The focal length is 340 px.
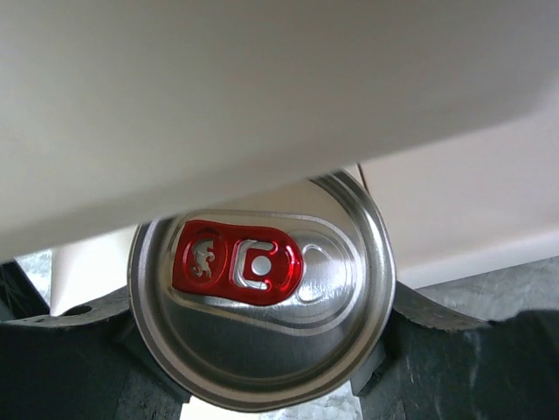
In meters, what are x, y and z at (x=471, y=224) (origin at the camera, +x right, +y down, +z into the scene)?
(0.107, 0.009, 0.198)

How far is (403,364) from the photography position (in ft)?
0.211

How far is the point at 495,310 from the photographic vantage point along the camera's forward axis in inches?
8.00

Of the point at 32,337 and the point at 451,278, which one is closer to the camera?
the point at 32,337

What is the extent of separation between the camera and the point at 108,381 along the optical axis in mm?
66

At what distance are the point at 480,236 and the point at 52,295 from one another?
0.920ft

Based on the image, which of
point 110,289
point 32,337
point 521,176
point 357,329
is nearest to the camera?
point 32,337

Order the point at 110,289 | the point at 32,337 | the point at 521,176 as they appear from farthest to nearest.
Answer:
the point at 110,289 → the point at 521,176 → the point at 32,337

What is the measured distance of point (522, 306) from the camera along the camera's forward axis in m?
0.201

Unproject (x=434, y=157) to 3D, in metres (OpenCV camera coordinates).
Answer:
(0.093, -0.031, 0.214)

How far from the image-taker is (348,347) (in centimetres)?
7.4

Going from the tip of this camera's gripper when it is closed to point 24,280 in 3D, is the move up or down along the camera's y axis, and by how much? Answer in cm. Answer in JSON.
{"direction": "down", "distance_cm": 3.0}

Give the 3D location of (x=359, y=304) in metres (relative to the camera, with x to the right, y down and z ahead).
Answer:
(0.016, 0.021, 0.075)

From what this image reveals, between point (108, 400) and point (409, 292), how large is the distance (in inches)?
2.91

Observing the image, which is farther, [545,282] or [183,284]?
[545,282]

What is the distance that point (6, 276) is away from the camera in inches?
8.50

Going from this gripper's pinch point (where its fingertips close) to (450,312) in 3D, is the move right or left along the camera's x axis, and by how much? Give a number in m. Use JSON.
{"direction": "right", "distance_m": 0.042}

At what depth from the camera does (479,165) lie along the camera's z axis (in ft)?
0.680

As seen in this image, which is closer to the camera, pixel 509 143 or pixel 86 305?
pixel 86 305

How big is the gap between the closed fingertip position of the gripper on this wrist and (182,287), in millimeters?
76

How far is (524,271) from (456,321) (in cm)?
18.2

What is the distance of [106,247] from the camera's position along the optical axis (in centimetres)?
24.1

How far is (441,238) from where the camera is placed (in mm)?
199

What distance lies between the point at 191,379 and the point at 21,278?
0.220 meters

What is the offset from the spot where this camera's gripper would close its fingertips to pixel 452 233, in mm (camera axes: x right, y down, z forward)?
(102, -4, 49)
